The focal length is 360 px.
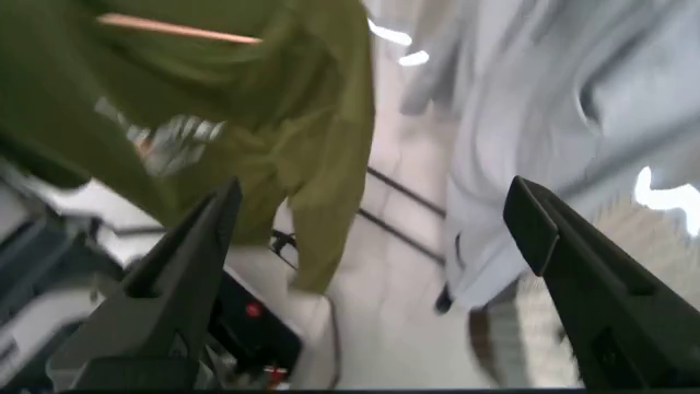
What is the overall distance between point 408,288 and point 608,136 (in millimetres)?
789

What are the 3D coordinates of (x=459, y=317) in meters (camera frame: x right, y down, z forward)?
(0.333, 0.362, 1.045)

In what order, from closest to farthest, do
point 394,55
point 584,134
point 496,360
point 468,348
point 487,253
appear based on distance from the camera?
point 584,134 < point 487,253 < point 496,360 < point 468,348 < point 394,55

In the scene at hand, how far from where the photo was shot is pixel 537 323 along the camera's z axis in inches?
26.59

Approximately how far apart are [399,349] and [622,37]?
2.954ft

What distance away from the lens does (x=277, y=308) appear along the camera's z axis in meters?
0.760

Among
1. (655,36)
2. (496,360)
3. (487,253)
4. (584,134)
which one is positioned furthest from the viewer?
(496,360)

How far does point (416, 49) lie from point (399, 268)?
2.788 ft

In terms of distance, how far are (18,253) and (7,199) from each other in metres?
0.053

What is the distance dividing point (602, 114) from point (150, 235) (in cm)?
107.3

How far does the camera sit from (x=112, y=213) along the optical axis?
1023 mm

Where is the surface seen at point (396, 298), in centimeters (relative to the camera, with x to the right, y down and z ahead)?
(14.4, 30.5, 105.4)

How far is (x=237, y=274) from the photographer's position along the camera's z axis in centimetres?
78.6

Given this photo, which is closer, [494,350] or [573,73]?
[573,73]

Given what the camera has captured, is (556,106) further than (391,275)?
No

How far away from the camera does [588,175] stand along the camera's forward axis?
423 mm

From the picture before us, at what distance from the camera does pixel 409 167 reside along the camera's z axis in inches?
48.20

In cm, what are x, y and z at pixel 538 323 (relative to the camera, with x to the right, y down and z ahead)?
(36.9, 24.6, 67.5)

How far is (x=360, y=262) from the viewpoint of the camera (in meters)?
1.086

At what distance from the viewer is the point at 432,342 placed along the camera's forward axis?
101.5 cm

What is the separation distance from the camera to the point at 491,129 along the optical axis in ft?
1.920

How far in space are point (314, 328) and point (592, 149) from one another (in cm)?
60.0
